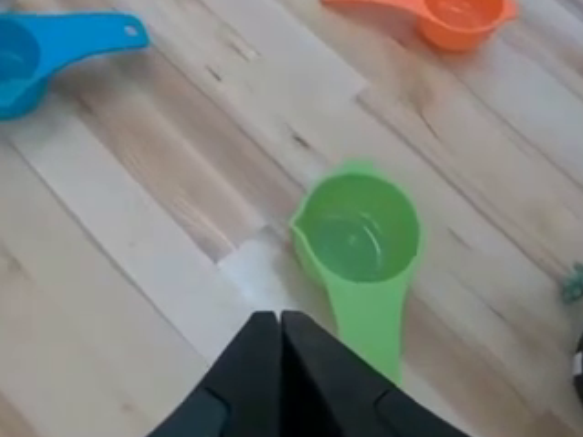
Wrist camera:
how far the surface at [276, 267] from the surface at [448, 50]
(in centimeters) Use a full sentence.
The segment joining the surface at [276, 267] and the surface at [448, 50] has a length of 22.2 cm.
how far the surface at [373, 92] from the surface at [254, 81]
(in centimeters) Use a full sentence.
The segment joining the surface at [373, 92] and the surface at [254, 81] has a length of 8.6 cm.
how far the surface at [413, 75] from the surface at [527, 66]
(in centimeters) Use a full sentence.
The segment joining the surface at [413, 75] and the surface at [527, 66] has a length of 9.1 cm.
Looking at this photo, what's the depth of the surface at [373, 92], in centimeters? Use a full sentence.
Seen from the camera, the surface at [373, 92] lies at a depth of 43.7 cm.
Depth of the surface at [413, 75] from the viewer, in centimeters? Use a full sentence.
The camera is separated from the surface at [413, 75] by 45.0 cm.
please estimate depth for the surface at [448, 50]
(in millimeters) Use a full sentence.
In camera coordinates, the surface at [448, 50] has a depth of 464 mm.
